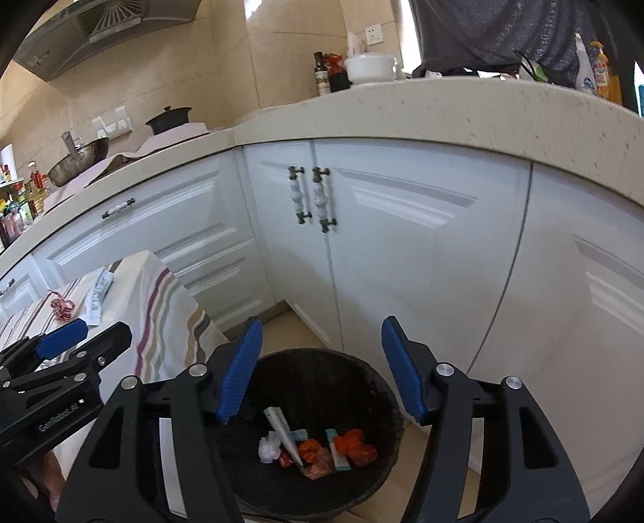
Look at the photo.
> Which one is less deep in the scene, the spot at [302, 416] or the dark round bin near [362, 386]?
the dark round bin near [362, 386]
> I want to know how far the spot at [143, 406] is from the camera. Measure in centimetres. No need to be exact.
6 centimeters
> How much distance separates the camera from the white tube near [284, 437]? Measure in centimetres. No need to be exact.
33 centimeters
> Depth of the spot at [448, 323] from the viewer? Measure in centimetres. No need to be exact.
31 centimeters
> Give me the depth of the spot at [165, 344]. Measure in centimetres. No need to be exact.
33 centimeters
> Is the spot at [475, 211] farther from the camera than the spot at [451, 249]?
no
> Looking at this photo, what's the depth of the spot at [315, 186]? Measure in centimetres. No need to be exact.
40 centimeters
